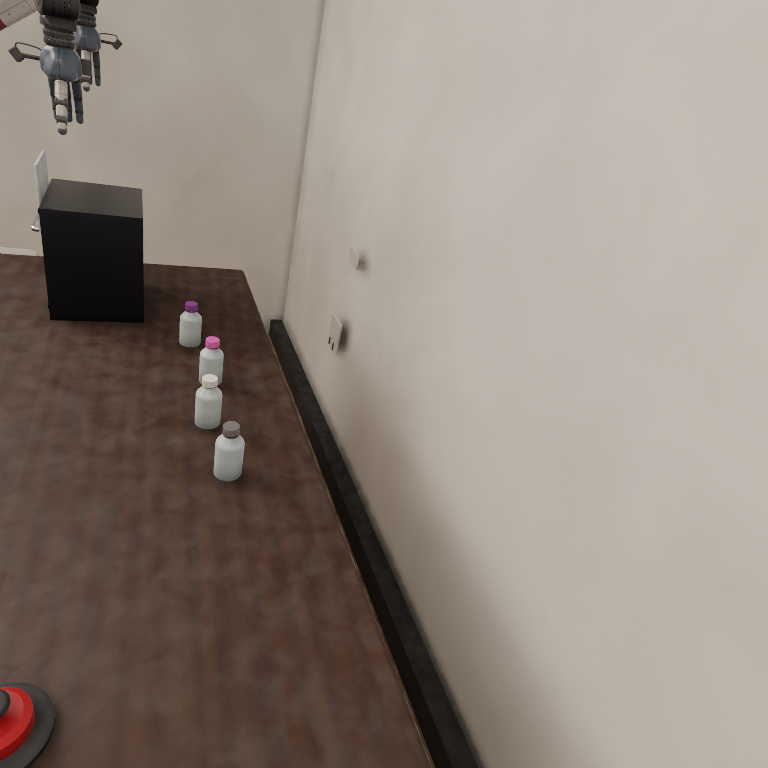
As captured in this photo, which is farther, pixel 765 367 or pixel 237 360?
pixel 237 360

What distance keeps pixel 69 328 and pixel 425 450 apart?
922mm

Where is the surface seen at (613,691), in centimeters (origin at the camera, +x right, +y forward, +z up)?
(37.9, 92.0, -50.7)

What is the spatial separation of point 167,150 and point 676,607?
2.46m

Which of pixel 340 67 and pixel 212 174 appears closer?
pixel 340 67

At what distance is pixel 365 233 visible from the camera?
1904 mm

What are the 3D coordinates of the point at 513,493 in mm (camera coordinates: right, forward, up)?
(270, 1162, -228)

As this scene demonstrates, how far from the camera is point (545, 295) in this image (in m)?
1.06

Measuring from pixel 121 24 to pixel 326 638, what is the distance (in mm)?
2351

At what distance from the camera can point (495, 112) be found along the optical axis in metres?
1.20

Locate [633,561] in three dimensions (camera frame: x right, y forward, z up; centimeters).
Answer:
(39.3, 87.9, -28.0)

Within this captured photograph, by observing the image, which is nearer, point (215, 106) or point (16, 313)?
point (16, 313)

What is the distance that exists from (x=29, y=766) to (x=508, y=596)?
34.60 inches

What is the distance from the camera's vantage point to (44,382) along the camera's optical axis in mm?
1095

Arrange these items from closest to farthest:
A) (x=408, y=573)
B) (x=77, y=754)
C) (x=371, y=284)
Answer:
1. (x=77, y=754)
2. (x=408, y=573)
3. (x=371, y=284)

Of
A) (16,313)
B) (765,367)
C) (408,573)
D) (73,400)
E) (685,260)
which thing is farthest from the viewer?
(408,573)

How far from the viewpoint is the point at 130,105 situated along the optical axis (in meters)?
2.25

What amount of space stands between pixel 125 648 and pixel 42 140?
7.390 feet

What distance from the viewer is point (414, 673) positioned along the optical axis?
1442 mm

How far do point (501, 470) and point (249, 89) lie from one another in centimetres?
202.2

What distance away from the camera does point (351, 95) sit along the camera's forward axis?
2012 millimetres

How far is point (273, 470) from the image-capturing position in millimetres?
1018

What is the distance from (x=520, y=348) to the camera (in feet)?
3.72
